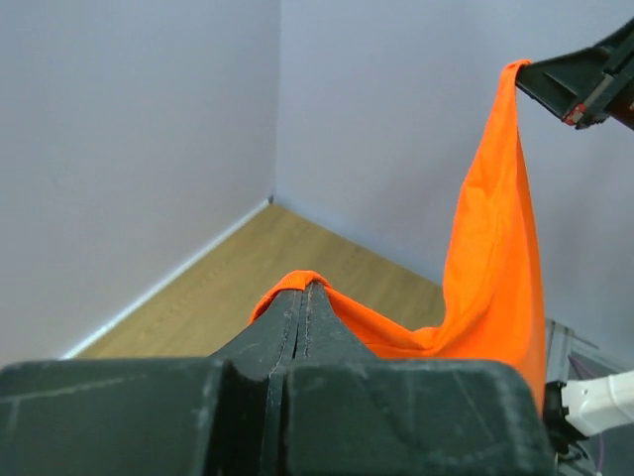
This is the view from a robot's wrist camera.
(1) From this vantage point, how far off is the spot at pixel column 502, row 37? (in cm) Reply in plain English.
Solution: Roughly 62.6 centimeters.
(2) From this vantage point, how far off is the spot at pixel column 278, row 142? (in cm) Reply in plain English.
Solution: Roughly 101.6 centimeters.
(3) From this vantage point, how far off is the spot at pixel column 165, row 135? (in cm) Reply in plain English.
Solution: Roughly 67.7 centimeters.
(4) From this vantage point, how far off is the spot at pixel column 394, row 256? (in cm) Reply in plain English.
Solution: Roughly 99.1 centimeters.
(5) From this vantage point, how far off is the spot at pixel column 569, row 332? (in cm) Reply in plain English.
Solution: Roughly 86.9 centimeters.
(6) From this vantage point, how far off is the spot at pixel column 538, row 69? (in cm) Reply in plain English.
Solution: Roughly 37.9 centimeters.
